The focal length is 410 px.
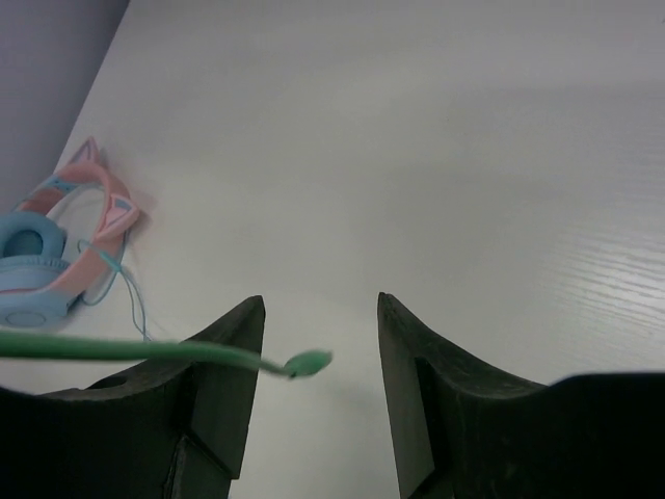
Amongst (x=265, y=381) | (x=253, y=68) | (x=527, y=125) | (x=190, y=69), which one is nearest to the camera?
(x=527, y=125)

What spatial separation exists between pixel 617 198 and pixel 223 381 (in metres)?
0.219

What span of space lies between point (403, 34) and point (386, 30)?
1.8cm

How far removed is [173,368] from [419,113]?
0.844 feet

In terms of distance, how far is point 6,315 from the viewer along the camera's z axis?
0.395m

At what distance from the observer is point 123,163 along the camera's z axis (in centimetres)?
47.6

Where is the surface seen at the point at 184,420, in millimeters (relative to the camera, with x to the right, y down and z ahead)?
(-27, 30, 73)

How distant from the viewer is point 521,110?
0.831 feet

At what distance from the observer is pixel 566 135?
0.235m

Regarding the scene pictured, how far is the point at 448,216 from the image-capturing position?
0.849ft

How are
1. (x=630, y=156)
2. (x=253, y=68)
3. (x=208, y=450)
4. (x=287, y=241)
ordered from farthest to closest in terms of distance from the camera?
1. (x=253, y=68)
2. (x=287, y=241)
3. (x=630, y=156)
4. (x=208, y=450)

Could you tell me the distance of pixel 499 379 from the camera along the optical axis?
7.4cm

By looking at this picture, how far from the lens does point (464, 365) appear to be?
0.277 feet

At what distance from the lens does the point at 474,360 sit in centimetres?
8.8

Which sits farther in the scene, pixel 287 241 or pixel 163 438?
pixel 287 241

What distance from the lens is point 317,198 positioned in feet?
1.038

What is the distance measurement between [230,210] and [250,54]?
0.168 metres

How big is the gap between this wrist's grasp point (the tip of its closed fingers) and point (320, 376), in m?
0.140

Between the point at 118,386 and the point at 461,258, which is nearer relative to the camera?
the point at 118,386

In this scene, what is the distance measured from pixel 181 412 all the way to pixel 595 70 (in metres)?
0.279

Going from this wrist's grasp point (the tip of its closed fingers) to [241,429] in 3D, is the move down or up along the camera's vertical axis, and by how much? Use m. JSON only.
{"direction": "down", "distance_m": 0.030}

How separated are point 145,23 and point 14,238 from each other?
0.324m

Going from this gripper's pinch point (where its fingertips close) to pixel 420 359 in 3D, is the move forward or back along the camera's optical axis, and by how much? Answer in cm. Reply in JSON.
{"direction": "back", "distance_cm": 6.1}

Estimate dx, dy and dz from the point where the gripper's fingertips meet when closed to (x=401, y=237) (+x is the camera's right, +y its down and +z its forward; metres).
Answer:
(0.049, -0.029, 0.122)

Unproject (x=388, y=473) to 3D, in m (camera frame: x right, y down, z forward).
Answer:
(0.031, 0.128, 0.236)

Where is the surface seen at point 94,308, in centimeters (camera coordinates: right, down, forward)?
(-25.2, 5.8, 42.7)

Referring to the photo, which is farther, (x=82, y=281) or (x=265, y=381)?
(x=82, y=281)
